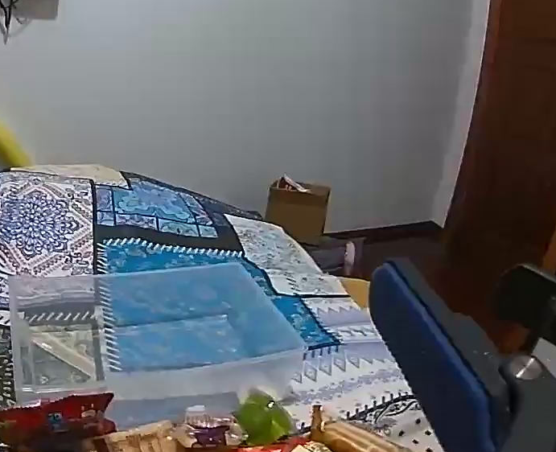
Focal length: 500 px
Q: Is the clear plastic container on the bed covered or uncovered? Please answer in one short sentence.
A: The clear plastic container is uncovered.
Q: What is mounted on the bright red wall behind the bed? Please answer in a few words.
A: The wall is pale grey, not red.
Q: What's the distance to the blue patchwork bedspread at (155, 227) from the camera position? (Unit: metres)
A: It's 0.73 m away.
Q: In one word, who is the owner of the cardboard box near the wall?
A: Unknown
Q: Where along the depth axis is the bright green wrapper at (265, 417), counting from the camera? (Unit: metres)
A: That's 0.41 m.
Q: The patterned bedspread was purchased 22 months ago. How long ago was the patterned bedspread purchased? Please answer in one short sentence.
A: The patterned bedspread was purchased 22 months ago.
Q: Between the bright green wrapper at (265, 417) and the spot at pixel (74, 140), what's the distance? (Unit: metres)
A: Close to 1.30 m.
